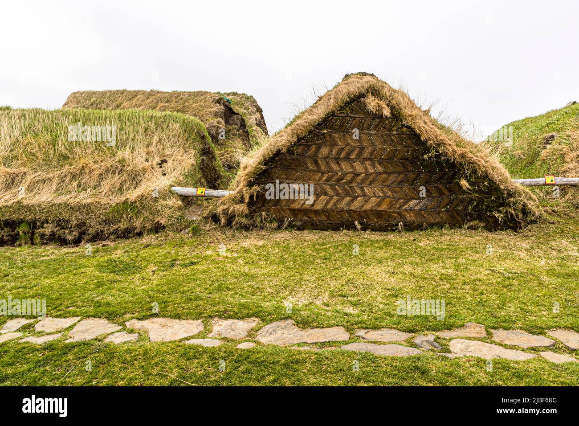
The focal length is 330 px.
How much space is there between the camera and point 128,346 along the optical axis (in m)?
2.84

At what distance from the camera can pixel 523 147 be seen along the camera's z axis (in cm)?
1055

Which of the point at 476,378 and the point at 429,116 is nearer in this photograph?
the point at 476,378

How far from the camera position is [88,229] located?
22.5ft

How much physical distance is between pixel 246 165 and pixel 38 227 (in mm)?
4562

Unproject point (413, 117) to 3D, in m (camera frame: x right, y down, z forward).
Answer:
(2.42, -1.85, 6.42)

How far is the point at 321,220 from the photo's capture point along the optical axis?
6.60 metres

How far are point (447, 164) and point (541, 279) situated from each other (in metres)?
2.80

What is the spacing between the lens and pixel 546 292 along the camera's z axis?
149 inches

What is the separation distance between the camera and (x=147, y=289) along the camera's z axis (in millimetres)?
4266

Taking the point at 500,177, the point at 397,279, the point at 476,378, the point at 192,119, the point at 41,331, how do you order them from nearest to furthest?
the point at 476,378, the point at 41,331, the point at 397,279, the point at 500,177, the point at 192,119

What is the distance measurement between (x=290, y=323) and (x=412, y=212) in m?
4.04

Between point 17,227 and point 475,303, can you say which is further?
point 17,227

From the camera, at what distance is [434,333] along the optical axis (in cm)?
297

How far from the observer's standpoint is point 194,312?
3.55 meters

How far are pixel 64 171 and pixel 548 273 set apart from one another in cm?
923

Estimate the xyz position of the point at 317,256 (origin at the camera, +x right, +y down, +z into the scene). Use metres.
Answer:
(0.44, 0.68, 5.23)

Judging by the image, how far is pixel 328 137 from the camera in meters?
6.52

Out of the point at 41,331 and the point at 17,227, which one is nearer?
the point at 41,331

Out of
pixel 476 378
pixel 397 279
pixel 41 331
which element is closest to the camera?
pixel 476 378

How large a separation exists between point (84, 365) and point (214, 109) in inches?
665

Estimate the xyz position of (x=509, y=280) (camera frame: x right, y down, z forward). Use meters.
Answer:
(2.75, 0.85, 4.11)

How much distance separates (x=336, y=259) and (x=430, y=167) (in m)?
2.84
